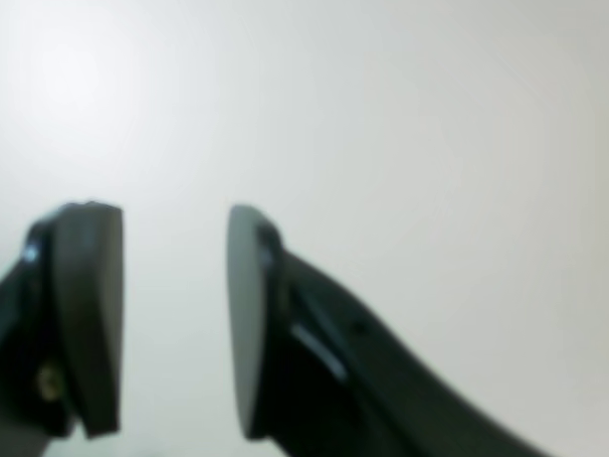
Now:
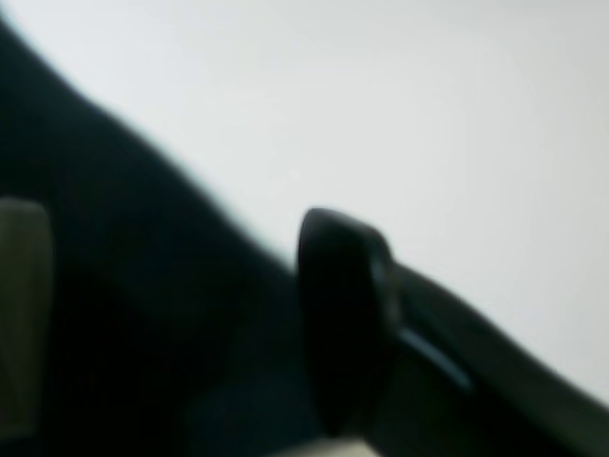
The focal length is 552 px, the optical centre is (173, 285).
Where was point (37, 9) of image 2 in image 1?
out of view
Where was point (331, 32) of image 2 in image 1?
out of view
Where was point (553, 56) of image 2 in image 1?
out of view
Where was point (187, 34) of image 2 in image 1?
out of view
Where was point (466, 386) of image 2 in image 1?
on the gripper
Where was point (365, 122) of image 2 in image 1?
out of view
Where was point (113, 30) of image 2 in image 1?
out of view
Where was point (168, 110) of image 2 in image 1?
out of view
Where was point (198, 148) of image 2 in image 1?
out of view
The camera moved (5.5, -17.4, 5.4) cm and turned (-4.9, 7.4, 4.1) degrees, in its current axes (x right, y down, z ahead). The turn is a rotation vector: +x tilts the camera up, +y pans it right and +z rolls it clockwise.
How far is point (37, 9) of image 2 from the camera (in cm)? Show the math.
Match in image 1: out of view, so can't triangulate
Depth ~ 16.8 cm
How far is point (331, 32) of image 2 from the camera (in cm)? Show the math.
Match in image 1: out of view, so can't triangulate
Depth ~ 17.2 cm
